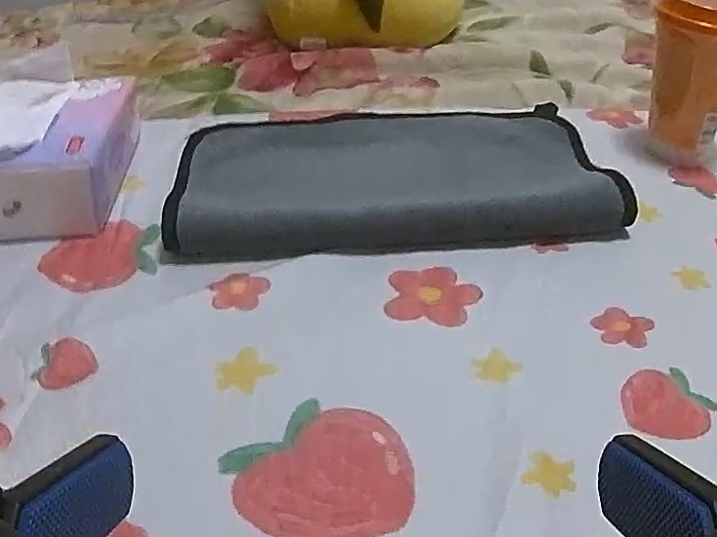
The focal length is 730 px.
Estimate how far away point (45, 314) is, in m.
0.383
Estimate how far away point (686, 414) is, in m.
0.328
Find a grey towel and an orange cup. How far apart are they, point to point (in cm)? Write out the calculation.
Grey towel: at (399, 182), depth ≈ 48.2 cm
Orange cup: at (697, 77), depth ≈ 50.6 cm
Difference across the image ≈ 24.9 cm
Depth difference = 50.6 - 48.2 = 2.4 cm
Total distance = sqrt(difference across the image^2 + depth difference^2) = sqrt(24.9^2 + 2.4^2) = 25.0 cm
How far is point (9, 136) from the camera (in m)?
0.426
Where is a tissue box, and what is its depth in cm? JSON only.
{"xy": [53, 165], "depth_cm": 42.1}
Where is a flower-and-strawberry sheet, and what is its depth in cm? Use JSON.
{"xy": [326, 370], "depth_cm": 35.4}
